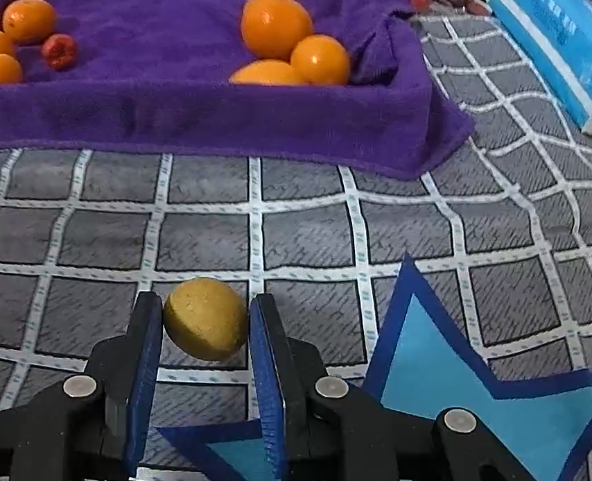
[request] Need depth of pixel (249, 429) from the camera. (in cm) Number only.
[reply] 12.6
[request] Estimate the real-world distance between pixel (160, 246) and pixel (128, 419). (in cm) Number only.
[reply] 10.4
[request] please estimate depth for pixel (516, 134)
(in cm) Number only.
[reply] 22.3
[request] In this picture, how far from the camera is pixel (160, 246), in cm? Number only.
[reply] 16.6
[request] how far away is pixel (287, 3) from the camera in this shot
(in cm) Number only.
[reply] 22.4
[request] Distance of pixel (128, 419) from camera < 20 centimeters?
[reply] yes
